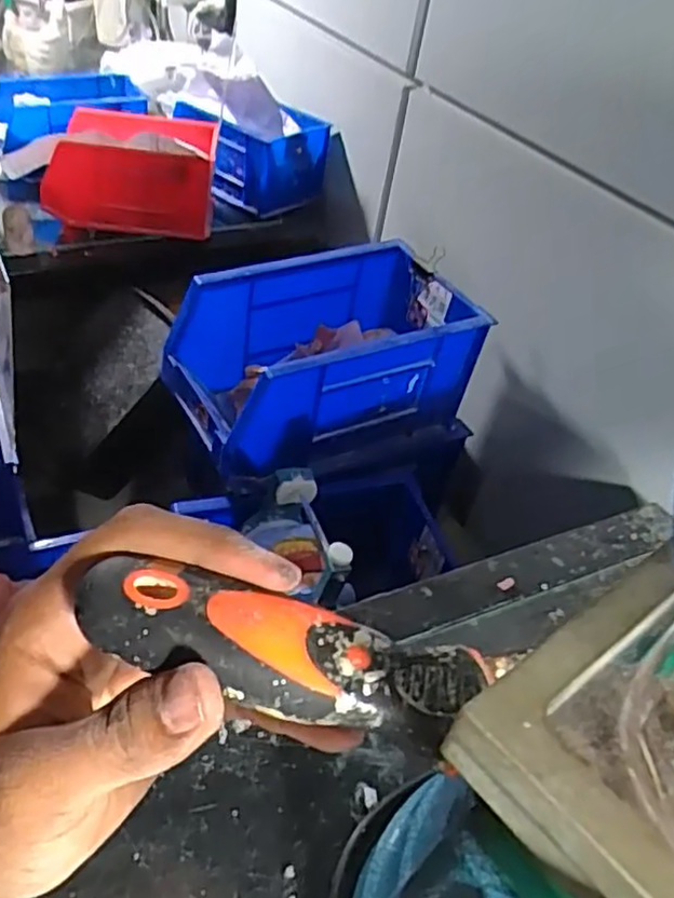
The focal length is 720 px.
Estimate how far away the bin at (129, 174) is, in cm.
73.4
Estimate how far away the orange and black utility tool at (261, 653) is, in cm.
19.2
